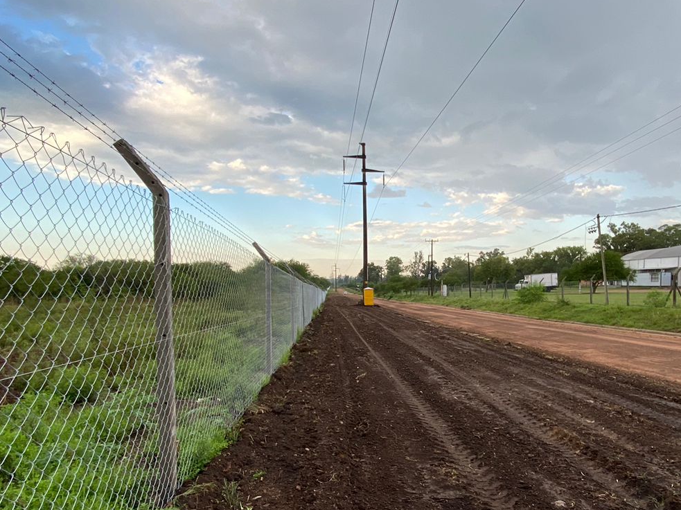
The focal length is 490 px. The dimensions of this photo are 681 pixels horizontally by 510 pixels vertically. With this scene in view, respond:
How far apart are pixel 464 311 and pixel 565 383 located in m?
23.8

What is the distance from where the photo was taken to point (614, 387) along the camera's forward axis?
6273 mm

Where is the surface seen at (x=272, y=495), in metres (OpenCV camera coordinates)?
(-0.46, 1.67, 3.31)

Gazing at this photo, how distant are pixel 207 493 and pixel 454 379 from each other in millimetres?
4849

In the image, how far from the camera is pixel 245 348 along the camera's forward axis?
597 centimetres

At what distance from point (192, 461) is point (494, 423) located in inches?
117

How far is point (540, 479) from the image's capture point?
3365 millimetres

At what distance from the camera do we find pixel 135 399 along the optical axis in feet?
11.8

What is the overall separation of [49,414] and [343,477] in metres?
2.62

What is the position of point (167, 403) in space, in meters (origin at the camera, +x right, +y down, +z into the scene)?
(-1.02, 0.92, 3.06)

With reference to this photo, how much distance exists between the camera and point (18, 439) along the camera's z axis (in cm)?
361

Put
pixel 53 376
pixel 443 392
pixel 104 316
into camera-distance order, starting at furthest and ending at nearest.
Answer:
1. pixel 443 392
2. pixel 53 376
3. pixel 104 316

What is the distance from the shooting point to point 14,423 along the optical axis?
146 inches

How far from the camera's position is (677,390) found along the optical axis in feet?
19.7

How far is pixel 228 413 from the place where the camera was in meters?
4.74

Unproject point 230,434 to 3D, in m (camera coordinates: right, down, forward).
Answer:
(-0.98, 1.66, 4.51)

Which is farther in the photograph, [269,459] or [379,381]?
[379,381]

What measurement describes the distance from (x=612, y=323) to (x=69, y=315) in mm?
18610

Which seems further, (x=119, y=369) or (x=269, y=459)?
(x=269, y=459)

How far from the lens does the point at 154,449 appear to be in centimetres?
351

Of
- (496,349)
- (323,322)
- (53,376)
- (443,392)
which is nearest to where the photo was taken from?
(53,376)

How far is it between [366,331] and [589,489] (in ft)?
42.2

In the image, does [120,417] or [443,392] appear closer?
[120,417]
